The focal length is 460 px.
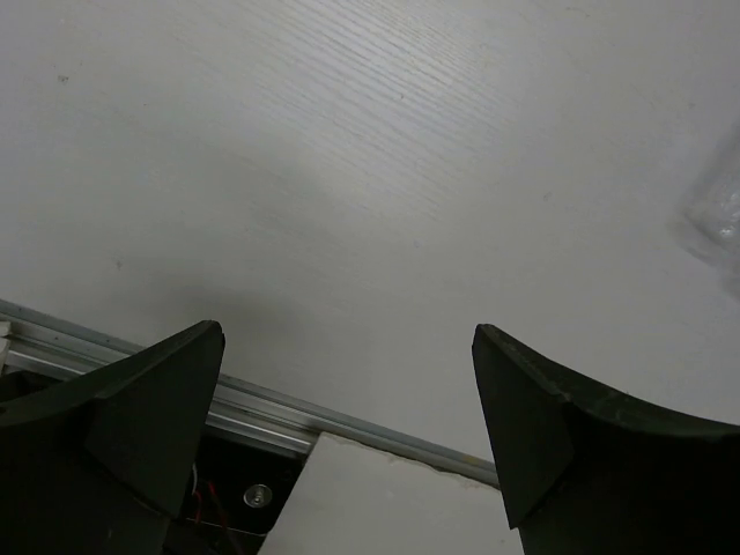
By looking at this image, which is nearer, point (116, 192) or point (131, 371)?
point (131, 371)

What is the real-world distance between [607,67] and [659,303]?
0.184 meters

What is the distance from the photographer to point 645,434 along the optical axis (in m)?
0.060

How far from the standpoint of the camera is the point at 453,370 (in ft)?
1.106

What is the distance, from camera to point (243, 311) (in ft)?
0.972

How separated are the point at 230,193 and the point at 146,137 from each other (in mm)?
55

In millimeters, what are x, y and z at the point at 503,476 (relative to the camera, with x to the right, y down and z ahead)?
(38, 52, 120)

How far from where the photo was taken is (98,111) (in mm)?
250

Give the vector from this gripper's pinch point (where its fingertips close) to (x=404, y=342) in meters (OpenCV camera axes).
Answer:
(0.036, 0.027, 0.174)

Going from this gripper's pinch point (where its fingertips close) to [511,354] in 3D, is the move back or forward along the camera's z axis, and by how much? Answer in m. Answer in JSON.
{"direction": "back", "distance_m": 0.036}

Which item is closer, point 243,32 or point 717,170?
point 243,32

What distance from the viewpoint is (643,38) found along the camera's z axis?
0.294 meters

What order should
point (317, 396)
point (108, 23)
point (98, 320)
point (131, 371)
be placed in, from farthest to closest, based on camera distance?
point (317, 396), point (98, 320), point (108, 23), point (131, 371)

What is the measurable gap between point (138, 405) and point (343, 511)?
0.974ft

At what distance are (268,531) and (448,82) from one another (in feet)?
1.115

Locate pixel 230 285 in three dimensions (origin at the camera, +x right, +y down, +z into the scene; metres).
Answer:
(-0.083, 0.002, 0.290)

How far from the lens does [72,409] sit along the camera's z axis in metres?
0.075

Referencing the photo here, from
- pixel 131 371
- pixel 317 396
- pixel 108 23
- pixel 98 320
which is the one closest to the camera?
pixel 131 371

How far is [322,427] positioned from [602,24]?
0.330 m

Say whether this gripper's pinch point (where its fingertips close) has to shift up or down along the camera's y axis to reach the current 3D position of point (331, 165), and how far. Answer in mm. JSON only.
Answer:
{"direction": "up", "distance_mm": 89}

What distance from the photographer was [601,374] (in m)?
0.363

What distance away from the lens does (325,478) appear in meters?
0.337

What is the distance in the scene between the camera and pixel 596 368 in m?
0.361

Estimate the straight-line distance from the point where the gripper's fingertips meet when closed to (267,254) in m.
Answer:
0.154

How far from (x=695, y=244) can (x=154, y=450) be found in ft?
1.298

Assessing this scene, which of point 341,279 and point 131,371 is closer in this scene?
point 131,371

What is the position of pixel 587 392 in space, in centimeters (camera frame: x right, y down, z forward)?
(4.4, 2.2, 8.8)
